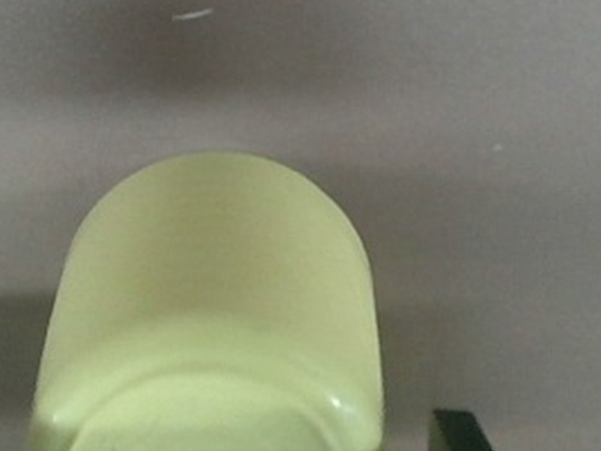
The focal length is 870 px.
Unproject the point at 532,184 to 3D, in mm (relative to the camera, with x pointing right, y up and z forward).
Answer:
(56, 10, 213)

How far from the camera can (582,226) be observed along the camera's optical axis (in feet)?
0.71

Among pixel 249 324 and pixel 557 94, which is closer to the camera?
pixel 249 324

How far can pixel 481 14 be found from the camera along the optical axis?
201 millimetres

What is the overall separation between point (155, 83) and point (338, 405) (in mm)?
99

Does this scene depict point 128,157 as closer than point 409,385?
Yes

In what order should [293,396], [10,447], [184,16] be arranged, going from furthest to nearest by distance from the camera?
[10,447] → [184,16] → [293,396]

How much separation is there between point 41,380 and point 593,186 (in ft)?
0.46

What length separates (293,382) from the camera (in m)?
0.13

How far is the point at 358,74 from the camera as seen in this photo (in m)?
0.20

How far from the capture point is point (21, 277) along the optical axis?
0.21 metres

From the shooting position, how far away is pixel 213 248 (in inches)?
5.86

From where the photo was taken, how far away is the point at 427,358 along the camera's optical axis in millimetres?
223

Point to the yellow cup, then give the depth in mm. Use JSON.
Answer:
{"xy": [206, 436], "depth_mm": 130}

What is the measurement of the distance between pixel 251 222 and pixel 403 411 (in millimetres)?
88

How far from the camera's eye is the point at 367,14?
0.20 meters

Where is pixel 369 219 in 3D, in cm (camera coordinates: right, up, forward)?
(1.6, 0.2, 21.3)

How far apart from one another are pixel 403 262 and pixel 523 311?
0.03 m
